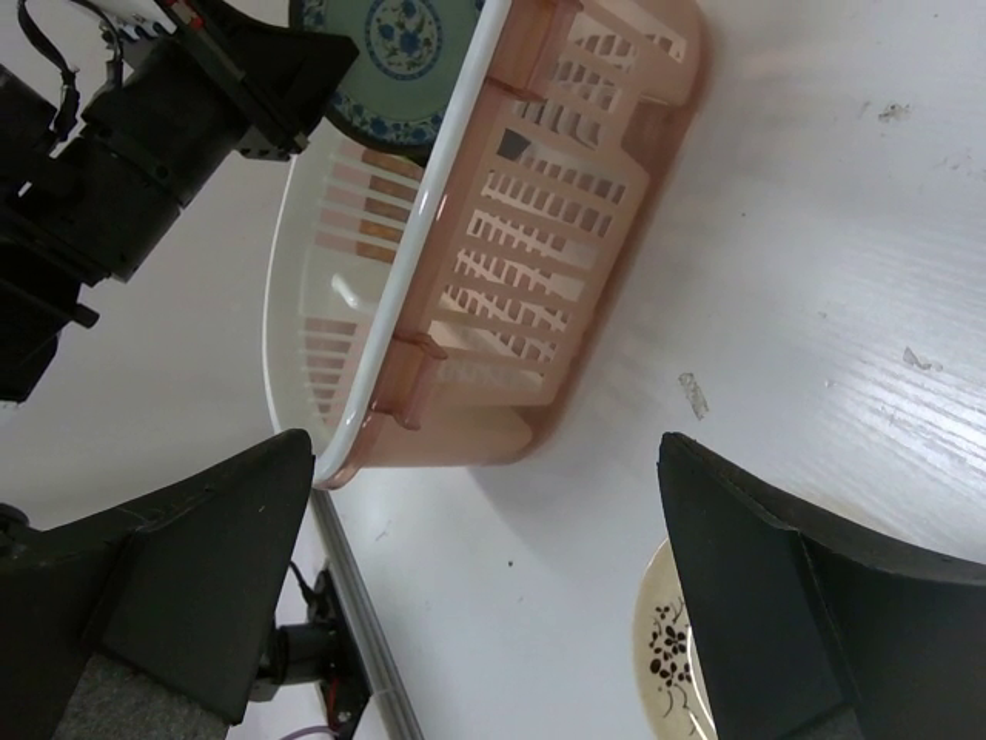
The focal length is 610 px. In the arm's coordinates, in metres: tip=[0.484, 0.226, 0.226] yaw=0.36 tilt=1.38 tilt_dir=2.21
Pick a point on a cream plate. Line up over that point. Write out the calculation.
Cream plate: at (666, 662)
Going straight down, the gripper lands at: (870, 510)
Error right in the picture ≈ -0.117 m
Error up in the picture ≈ -0.068 m
Picture right, in the arm's axes = (cos(yaw), sin(yaw)) = (cos(0.36), sin(0.36)) = (0.936, 0.352)
Picture up, in the arm's axes = (-sin(yaw), cos(yaw)) = (-0.352, 0.936)
Move = error right · picture right + error up · picture up = -0.117 · (0.936, 0.352) + (-0.068) · (-0.352, 0.936) = (-0.086, -0.105) m
Target = tip + move = (0.484, 0.226) + (-0.086, -0.105) = (0.398, 0.121) m
Distance to move = √((-0.086)² + (-0.105)²) = 0.136 m
Lined up before moving (within 0.02 m)? 0.136 ≥ 0.02, so no
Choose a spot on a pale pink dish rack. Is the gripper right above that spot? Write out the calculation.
Pale pink dish rack: at (439, 293)
Going straight down, the gripper lands at: (870, 510)
Error right in the picture ≈ -0.134 m
Error up in the picture ≈ 0.117 m
Picture right, in the arm's axes = (cos(yaw), sin(yaw)) = (cos(0.36), sin(0.36)) = (0.936, 0.352)
Picture up, in the arm's axes = (-sin(yaw), cos(yaw)) = (-0.352, 0.936)
Move = error right · picture right + error up · picture up = -0.134 · (0.936, 0.352) + 0.117 · (-0.352, 0.936) = (-0.167, 0.062) m
Target = tip + move = (0.484, 0.226) + (-0.167, 0.062) = (0.317, 0.288) m
Distance to move = √((-0.167)² + 0.062²) = 0.178 m
Lined up (within 0.02 m)? 0.178 ≥ 0.02, so no
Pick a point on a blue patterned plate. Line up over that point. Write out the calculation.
Blue patterned plate: at (389, 104)
Going straight down, the gripper lands at: (870, 510)
Error right in the picture ≈ -0.186 m
Error up in the picture ≈ 0.278 m
Picture right, in the arm's axes = (cos(yaw), sin(yaw)) = (cos(0.36), sin(0.36)) = (0.936, 0.352)
Picture up, in the arm's axes = (-sin(yaw), cos(yaw)) = (-0.352, 0.936)
Move = error right · picture right + error up · picture up = -0.186 · (0.936, 0.352) + 0.278 · (-0.352, 0.936) = (-0.272, 0.195) m
Target = tip + move = (0.484, 0.226) + (-0.272, 0.195) = (0.212, 0.421) m
Distance to move = √((-0.272)² + 0.195²) = 0.335 m
Lined up before moving (within 0.02 m)? 0.335 ≥ 0.02, so no
